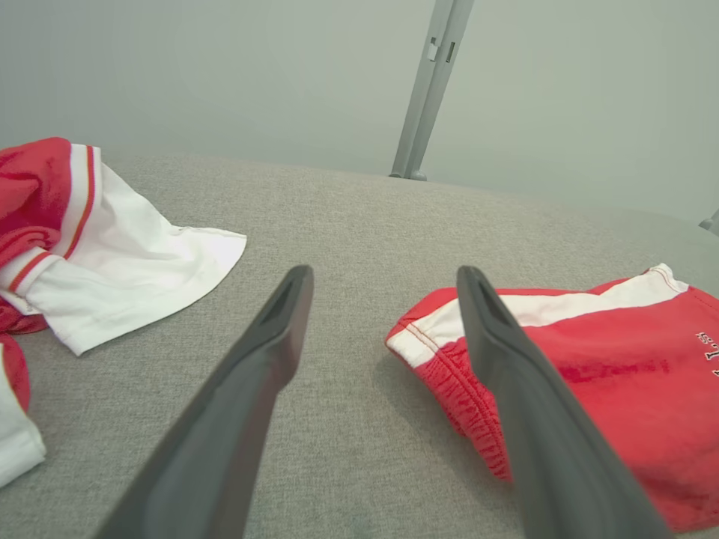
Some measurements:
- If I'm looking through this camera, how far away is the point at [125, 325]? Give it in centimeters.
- That's 21.1 cm.
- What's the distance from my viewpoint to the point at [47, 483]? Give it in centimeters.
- It's roughly 15.9 cm from the lens.
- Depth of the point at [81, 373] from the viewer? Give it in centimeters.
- 19.5 cm.
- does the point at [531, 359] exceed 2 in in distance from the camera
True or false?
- True.
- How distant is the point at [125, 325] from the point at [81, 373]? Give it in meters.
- Roughly 0.031 m.
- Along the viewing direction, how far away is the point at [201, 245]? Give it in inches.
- Close to 10.6 in.
